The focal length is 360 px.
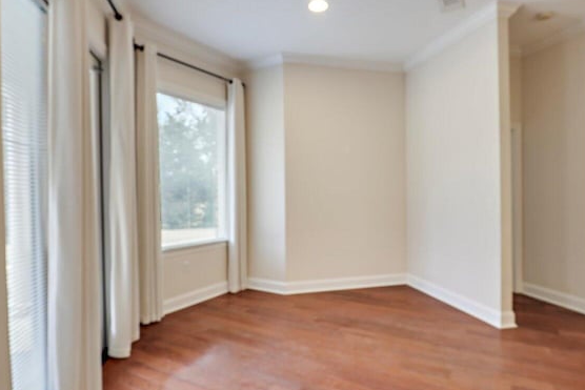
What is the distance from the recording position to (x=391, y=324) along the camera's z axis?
3.27 metres

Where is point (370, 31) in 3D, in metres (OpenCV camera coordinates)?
(0.80, -1.67, 3.65)

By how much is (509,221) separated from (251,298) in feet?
9.16

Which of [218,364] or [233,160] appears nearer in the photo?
[218,364]

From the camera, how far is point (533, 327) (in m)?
3.06

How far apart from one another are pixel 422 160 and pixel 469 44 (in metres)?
1.36

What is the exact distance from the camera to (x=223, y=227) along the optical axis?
4.44 metres

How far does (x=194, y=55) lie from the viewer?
4.05 metres

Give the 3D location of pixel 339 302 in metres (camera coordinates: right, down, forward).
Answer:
(0.52, 1.20, 3.96)

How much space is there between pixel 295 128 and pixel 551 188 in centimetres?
291

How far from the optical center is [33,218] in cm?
187

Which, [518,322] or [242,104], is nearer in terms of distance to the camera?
[518,322]

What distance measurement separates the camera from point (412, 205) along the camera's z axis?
14.9ft

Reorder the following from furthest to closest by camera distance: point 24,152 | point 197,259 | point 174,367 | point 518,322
point 197,259, point 518,322, point 174,367, point 24,152

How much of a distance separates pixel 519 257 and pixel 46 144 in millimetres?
4577

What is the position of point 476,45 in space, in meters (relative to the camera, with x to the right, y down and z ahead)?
(1.76, -1.43, 3.39)

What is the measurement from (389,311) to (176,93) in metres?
3.18

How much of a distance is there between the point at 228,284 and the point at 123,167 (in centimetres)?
213

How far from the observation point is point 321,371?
7.95 ft

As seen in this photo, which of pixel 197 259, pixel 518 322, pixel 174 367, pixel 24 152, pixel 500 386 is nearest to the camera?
pixel 24 152

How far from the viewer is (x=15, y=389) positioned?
1698mm

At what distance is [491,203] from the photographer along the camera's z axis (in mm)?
3201

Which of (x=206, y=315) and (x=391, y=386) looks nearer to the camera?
(x=391, y=386)
